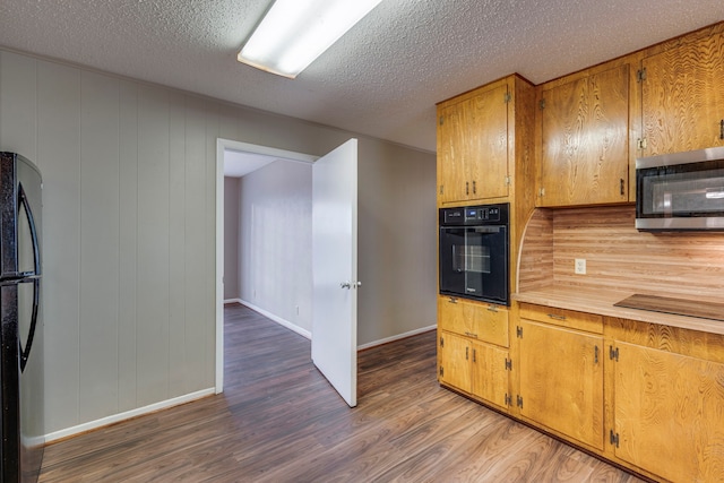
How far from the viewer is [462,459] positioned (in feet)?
6.26

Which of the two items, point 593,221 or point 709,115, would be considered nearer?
point 709,115

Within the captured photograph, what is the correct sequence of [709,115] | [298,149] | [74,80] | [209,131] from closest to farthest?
[709,115]
[74,80]
[209,131]
[298,149]

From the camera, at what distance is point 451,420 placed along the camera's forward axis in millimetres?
2311

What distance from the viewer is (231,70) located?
221cm

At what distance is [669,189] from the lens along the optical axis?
72.3 inches

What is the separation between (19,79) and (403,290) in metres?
3.71

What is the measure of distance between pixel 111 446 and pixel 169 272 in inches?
45.2

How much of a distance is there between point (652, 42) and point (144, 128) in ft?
11.0

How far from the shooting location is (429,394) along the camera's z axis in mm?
2682

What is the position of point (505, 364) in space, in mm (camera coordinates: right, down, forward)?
(1031, 889, 2326)

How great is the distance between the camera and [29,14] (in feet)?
5.35

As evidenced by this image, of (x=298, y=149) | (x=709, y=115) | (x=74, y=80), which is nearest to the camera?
(x=709, y=115)

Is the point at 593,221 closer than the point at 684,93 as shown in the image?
No

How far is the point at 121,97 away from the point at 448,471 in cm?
321

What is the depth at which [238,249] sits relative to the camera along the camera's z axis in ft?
21.2

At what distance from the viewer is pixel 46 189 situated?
2037 millimetres

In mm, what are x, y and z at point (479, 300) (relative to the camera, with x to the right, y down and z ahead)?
(898, 451, 2477)

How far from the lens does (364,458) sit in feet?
6.31

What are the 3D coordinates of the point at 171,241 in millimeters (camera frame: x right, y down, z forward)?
(-1472, 0, 2492)

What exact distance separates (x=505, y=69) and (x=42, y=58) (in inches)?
117

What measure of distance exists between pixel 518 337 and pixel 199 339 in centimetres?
244
